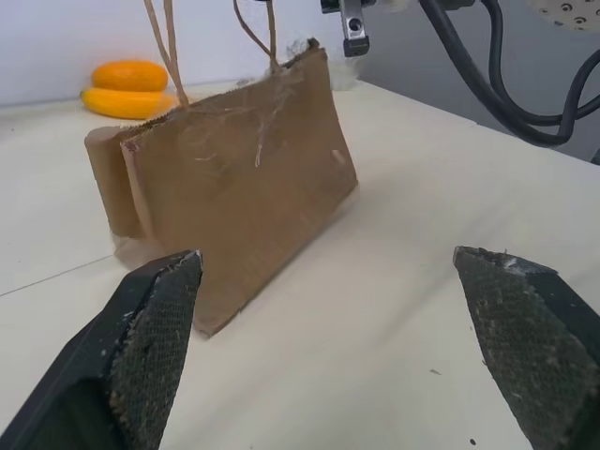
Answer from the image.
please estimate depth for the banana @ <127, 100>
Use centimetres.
52.7 centimetres.
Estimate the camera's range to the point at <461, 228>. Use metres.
0.364 metres.
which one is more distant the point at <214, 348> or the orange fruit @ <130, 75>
The orange fruit @ <130, 75>.
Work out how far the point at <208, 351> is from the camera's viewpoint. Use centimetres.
23.3 centimetres.
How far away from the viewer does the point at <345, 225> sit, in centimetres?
35.6 centimetres.
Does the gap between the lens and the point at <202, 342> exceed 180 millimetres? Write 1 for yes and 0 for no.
1
